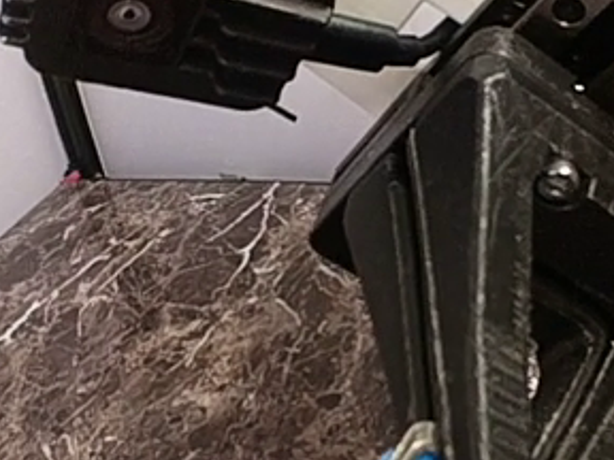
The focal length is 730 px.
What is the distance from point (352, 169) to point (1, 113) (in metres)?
0.770

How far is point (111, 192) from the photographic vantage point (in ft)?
2.705

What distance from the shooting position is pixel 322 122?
794 mm

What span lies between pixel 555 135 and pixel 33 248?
71.4cm

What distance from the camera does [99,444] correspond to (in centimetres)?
47.3

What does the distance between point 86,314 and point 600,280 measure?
0.552 meters

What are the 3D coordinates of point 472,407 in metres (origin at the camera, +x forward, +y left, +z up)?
(0.096, -0.023, -0.024)

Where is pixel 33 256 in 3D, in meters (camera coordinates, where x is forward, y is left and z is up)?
(0.727, 0.285, -0.023)

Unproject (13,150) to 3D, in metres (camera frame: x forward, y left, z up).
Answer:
(0.842, 0.356, 0.102)

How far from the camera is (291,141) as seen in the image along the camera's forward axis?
82.5 cm

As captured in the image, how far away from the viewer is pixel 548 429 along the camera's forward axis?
0.343 feet

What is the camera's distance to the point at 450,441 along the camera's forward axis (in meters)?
0.098

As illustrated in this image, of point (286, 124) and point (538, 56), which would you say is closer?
point (538, 56)

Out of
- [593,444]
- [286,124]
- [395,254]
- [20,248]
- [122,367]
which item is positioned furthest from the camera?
[286,124]

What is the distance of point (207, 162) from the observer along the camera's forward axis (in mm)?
890

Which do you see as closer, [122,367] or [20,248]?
[122,367]

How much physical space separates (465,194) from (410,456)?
3.9 cm

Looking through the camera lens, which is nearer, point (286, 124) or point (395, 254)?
point (395, 254)

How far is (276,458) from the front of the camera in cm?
43.7

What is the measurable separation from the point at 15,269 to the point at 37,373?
0.634ft

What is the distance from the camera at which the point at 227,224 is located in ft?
2.304

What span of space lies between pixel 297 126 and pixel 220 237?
188 millimetres

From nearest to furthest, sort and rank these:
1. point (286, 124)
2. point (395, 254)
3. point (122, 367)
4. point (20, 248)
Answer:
point (395, 254) < point (122, 367) < point (20, 248) < point (286, 124)
